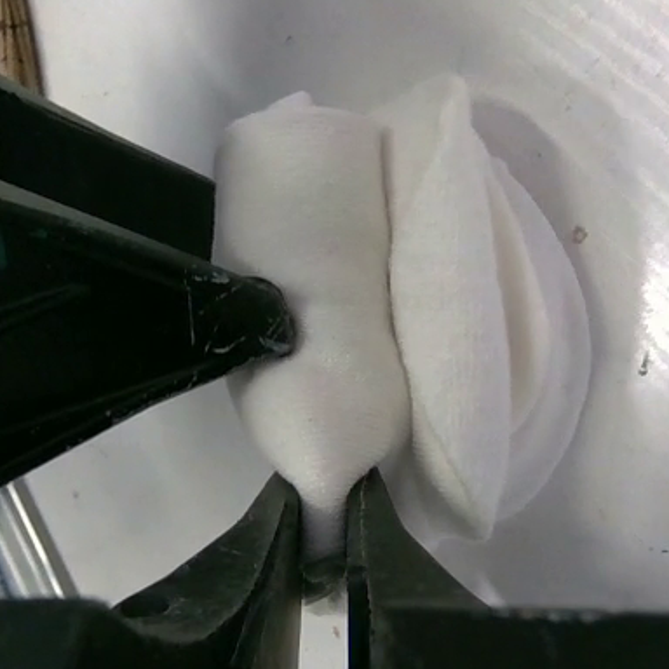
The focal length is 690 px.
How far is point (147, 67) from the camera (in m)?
0.203
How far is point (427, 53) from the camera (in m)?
0.137
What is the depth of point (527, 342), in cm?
11.8
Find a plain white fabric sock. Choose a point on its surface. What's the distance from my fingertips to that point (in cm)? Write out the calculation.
Where the fingertips would meet: pixel (331, 478), depth ≈ 14.9 cm
Plain white fabric sock: pixel (405, 248), depth ≈ 12.0 cm
Ahead = object depth − fingertip depth = 12.0 − 14.9 = -2.9 cm
Right of the fingertips ≈ 1.4 cm
Down from the fingertips ≈ -4.4 cm
Total distance = √(ahead² + right² + down²) = √((-2.9)² + 1.4² + (-4.4)²) = 5.5 cm
